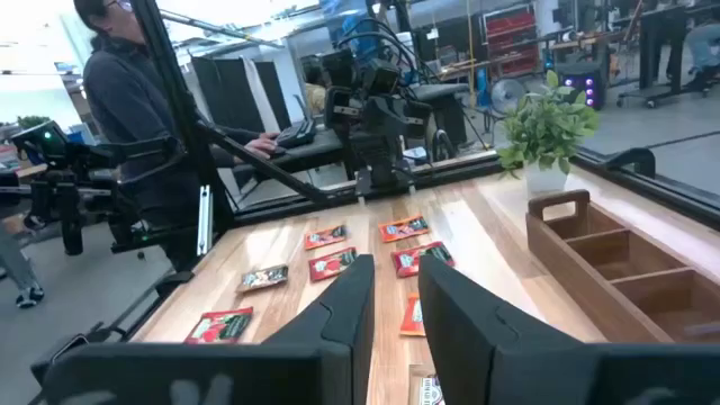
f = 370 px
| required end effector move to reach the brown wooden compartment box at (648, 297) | right: 22.3 cm, down: 11.9 cm, forward: 15.5 cm |
